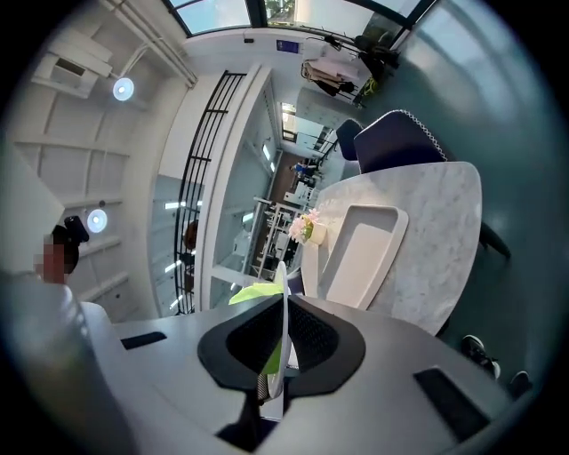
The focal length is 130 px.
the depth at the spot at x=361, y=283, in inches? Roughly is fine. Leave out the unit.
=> 12
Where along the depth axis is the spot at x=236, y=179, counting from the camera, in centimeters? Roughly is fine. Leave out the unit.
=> 312
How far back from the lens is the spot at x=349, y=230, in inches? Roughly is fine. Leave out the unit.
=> 18
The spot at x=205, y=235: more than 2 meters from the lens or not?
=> Yes
